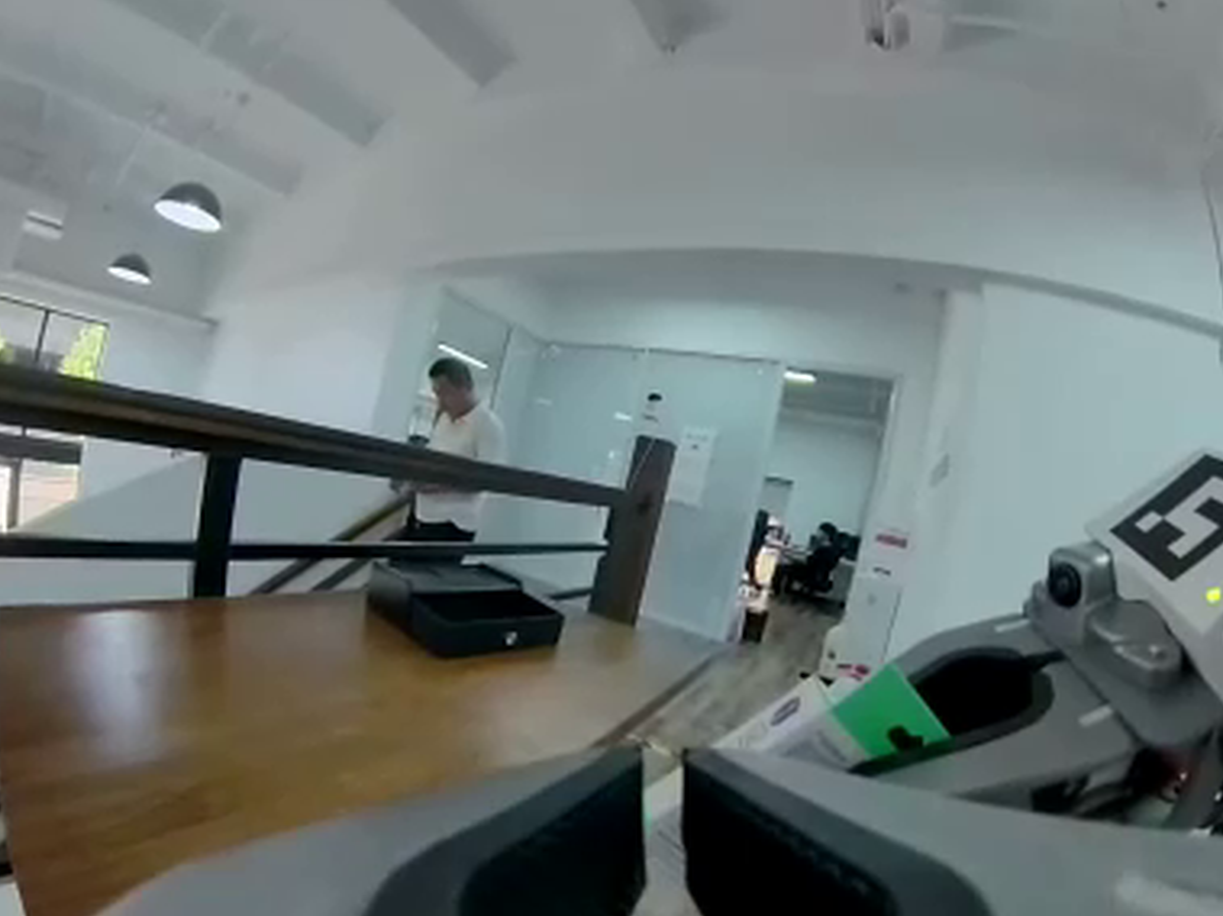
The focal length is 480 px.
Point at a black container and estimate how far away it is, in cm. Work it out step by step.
Pixel: (453, 607)
Opposite edges: (375, 611), (559, 611)
Size in pixels = 559 - 375 = 184 px
Real size ≈ 31.5 cm
Depth = focal length × real size / size in pixels = 480 × 31.5 / 184 = 82.2 cm
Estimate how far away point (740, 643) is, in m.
3.936
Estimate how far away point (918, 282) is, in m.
1.782
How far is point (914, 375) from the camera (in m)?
3.246
